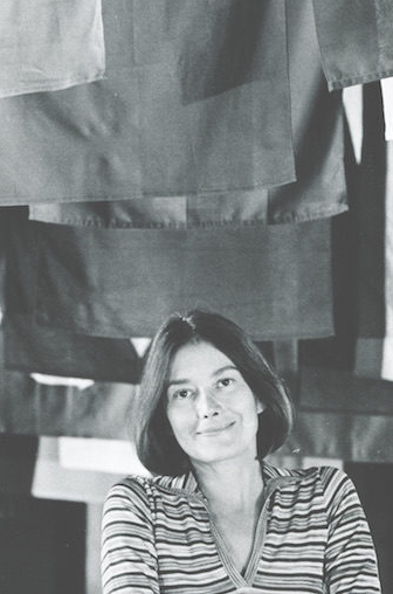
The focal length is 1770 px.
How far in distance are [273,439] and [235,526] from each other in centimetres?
44

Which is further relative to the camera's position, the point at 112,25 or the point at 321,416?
the point at 321,416

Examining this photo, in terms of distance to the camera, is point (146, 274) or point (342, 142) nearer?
point (342, 142)

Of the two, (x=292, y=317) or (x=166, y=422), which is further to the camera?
(x=292, y=317)

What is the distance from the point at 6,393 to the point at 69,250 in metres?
1.00

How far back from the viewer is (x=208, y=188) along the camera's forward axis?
568cm

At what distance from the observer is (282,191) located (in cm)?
624

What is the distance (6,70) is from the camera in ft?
17.2

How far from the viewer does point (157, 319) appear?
7539mm

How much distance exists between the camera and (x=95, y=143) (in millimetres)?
5770

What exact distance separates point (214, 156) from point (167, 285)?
6.03ft

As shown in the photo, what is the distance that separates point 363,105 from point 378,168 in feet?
1.03

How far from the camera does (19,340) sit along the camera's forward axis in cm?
790

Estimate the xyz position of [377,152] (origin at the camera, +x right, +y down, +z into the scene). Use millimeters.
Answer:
(789, -630, 7766)

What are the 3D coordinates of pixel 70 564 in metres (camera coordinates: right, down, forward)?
(-0.67, 1.41, 9.35)

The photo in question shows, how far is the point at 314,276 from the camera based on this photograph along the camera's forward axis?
757 centimetres

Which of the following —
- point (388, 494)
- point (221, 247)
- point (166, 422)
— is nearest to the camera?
point (166, 422)

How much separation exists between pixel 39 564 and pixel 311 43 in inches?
163

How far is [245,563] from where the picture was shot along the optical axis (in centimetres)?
504

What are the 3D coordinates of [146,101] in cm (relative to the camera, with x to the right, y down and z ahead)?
(-16, -62, 567)

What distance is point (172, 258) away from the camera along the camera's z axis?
745cm

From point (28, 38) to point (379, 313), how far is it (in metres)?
2.99

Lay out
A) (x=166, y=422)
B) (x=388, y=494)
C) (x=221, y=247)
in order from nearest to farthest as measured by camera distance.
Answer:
(x=166, y=422)
(x=221, y=247)
(x=388, y=494)
